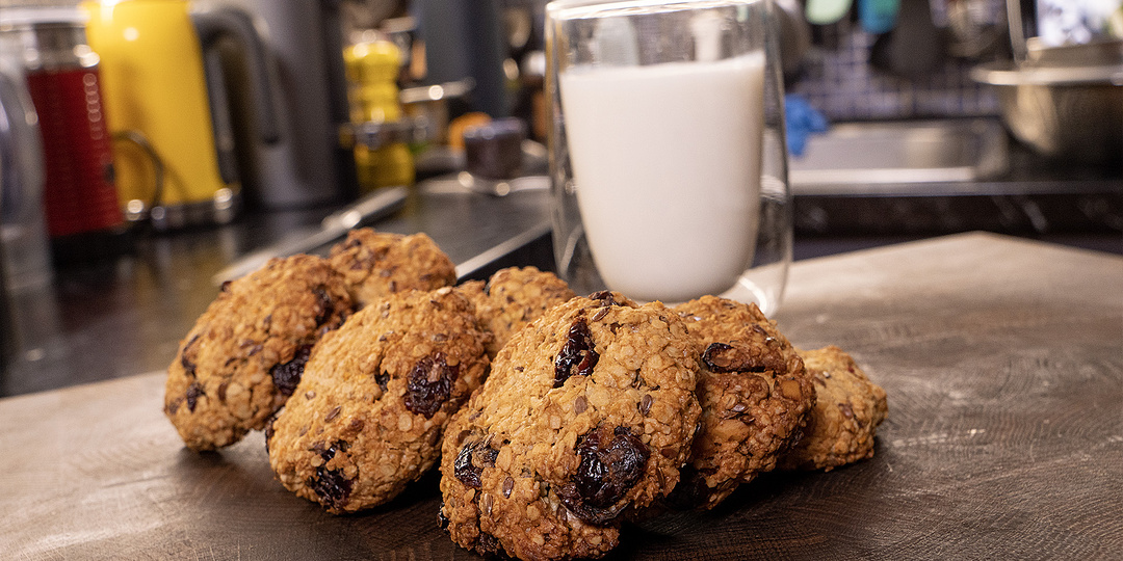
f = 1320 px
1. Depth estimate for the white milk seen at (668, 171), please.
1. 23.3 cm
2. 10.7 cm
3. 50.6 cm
3. 50.6 cm
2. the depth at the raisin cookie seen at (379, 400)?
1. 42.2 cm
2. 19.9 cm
1. 42.2 cm
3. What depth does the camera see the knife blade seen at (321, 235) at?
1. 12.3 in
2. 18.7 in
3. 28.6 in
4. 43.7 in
3. 28.6 in
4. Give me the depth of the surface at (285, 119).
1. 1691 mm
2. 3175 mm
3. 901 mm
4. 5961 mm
3. 901 mm
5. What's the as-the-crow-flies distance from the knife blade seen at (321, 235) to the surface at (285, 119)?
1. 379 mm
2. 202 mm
2. 202 mm
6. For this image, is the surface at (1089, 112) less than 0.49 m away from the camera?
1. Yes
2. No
2. No
